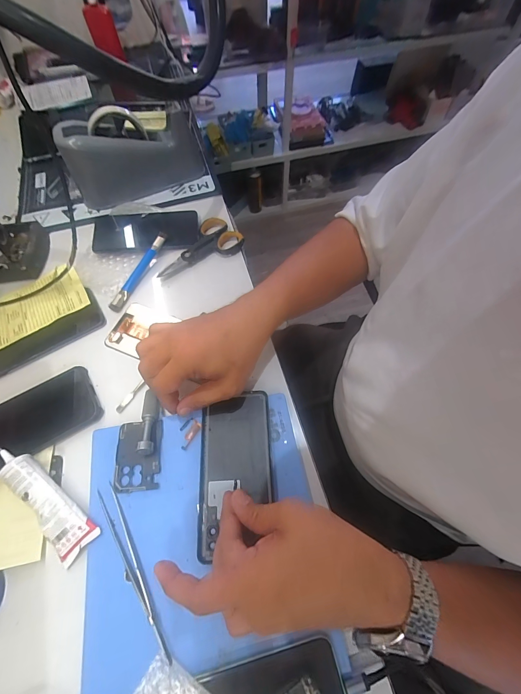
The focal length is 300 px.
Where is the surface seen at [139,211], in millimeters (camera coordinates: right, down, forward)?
(-199, -223, 495)

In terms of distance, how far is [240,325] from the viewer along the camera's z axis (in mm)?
299

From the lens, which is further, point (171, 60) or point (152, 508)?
point (171, 60)

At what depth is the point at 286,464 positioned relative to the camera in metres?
0.323

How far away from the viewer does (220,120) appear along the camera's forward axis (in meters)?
1.300

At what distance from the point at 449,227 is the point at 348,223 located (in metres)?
0.155

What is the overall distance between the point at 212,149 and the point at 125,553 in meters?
1.459

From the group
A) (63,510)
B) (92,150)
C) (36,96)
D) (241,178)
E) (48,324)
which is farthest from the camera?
(241,178)

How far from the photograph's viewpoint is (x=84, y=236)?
0.481 meters

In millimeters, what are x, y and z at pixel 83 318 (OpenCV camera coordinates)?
(-236, -38, 404)

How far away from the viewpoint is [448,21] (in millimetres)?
1232

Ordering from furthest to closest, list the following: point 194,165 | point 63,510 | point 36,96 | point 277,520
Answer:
point 36,96 → point 194,165 → point 63,510 → point 277,520

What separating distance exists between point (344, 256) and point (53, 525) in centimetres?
42.5

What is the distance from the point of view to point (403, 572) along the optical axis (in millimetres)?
214

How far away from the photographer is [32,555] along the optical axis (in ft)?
0.941

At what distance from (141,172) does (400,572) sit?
1.986 feet

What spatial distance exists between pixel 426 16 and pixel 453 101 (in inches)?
15.22

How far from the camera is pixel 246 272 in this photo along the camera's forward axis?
46.7cm

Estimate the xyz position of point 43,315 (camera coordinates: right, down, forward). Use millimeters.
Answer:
(-293, -43, 407)

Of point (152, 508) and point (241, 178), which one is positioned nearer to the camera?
point (152, 508)

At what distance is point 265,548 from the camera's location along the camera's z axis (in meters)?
0.209

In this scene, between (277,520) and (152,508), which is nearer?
(277,520)

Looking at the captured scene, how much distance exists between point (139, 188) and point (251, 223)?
109.6 centimetres
